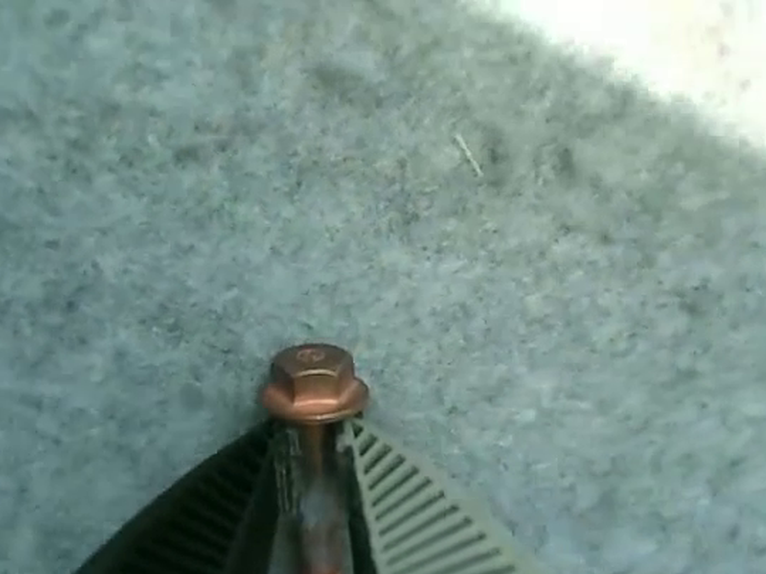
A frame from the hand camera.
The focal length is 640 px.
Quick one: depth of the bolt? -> I'd estimate 10.7 cm.
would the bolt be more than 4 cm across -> No
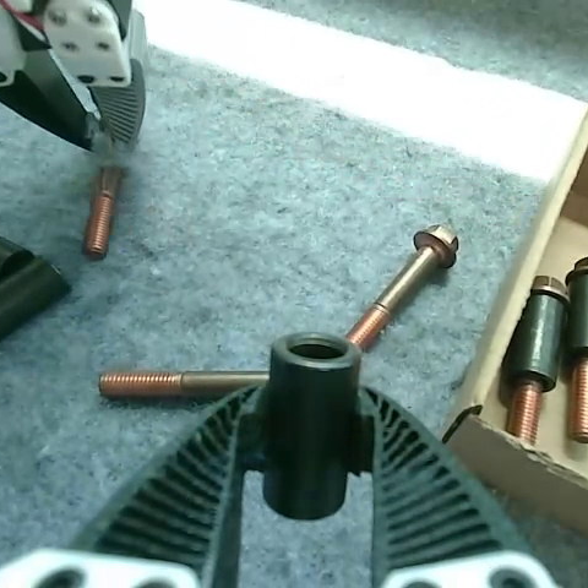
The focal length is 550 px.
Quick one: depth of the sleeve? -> I'd estimate 11.6 cm.
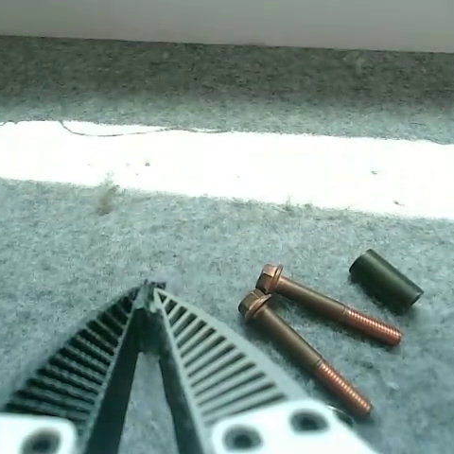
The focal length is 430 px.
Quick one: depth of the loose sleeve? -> I'd estimate 22.5 cm.
